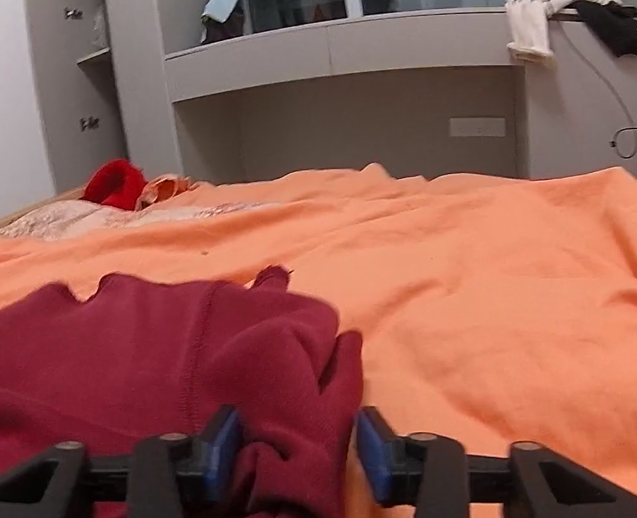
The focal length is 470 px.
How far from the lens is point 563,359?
0.211m

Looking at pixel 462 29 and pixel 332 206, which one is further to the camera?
pixel 462 29

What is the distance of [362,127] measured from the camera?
2171 millimetres

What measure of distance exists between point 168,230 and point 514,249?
36.5cm

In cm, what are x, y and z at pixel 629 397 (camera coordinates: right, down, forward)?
(14.3, 5.9, 17.7)

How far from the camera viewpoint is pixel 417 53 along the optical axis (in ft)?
4.964

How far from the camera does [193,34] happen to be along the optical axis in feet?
6.365

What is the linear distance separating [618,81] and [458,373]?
5.111 feet

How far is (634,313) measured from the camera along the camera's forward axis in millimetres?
227

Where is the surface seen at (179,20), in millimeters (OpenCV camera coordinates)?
(-594, -1062, 1849)

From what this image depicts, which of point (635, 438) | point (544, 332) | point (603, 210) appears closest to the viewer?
point (635, 438)

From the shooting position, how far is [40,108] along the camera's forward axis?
178.0cm

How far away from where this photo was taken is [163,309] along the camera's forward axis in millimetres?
224

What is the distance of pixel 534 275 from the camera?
32.3cm

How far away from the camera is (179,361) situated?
18.0 cm

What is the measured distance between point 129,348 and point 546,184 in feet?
1.491

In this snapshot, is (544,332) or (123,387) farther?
(544,332)

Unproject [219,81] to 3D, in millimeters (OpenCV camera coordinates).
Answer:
(-381, -708, 1769)

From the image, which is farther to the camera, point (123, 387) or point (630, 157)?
point (630, 157)

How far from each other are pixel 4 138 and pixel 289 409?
2.060 m

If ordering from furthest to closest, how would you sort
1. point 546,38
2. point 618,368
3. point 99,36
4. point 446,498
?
point 99,36, point 546,38, point 618,368, point 446,498

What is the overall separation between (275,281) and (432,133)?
1980 millimetres

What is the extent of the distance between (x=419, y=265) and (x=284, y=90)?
2.033 metres
